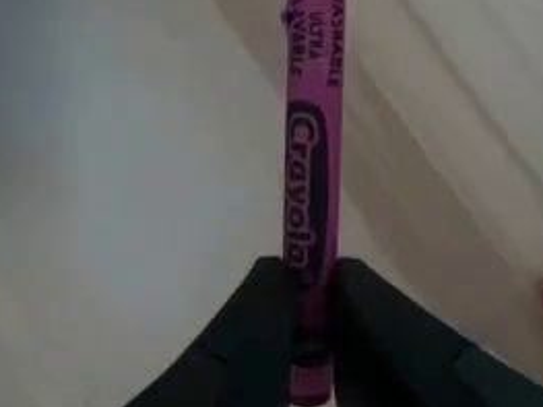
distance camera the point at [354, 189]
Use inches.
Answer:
Looks like 8.1 in.
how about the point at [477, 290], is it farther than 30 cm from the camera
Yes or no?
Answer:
no
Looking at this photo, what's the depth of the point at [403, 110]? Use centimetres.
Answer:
Approximately 20.8 cm.
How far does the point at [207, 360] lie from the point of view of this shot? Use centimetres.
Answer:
Around 7.1 cm.
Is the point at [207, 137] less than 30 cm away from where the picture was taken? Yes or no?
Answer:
yes
